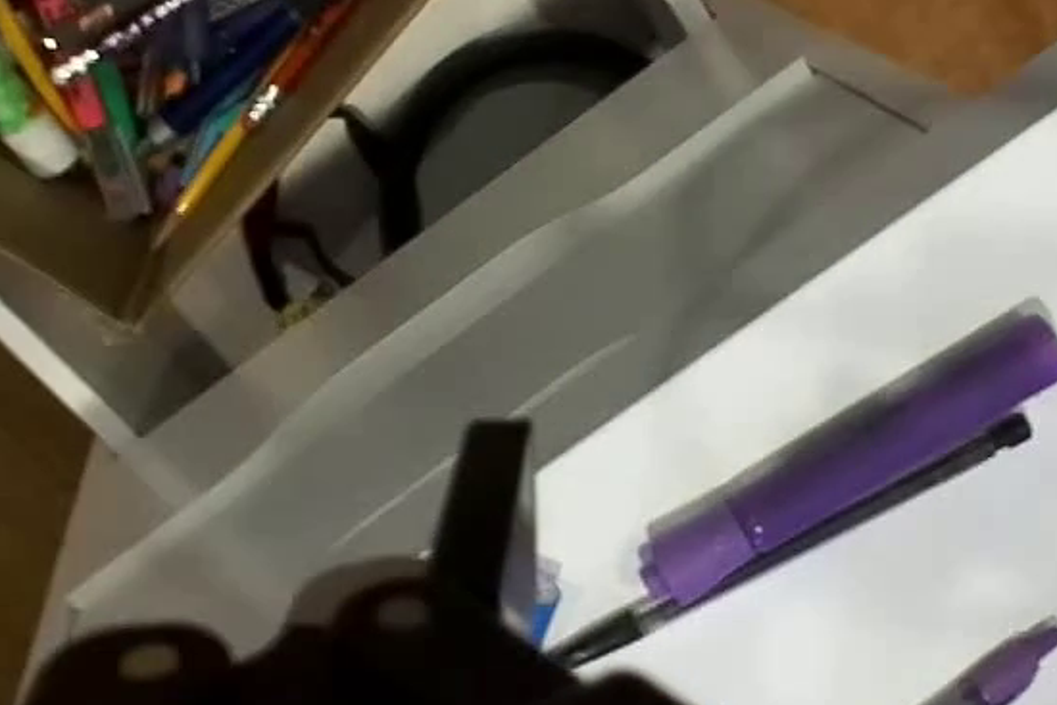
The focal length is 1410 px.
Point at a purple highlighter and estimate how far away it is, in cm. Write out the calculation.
Pixel: (860, 450)
Edge pixels: (644, 585), (1055, 337)
Apparent size = sqrt((1055 - 644)^2 + (585 - 337)^2) = 480 px
Physical size ≈ 12.1 cm
Depth = focal length * physical size / apparent size = 1410 * 12.1 / 480 = 35.5 cm
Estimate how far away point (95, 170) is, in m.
0.55
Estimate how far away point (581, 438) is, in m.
0.35
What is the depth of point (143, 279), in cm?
53.9
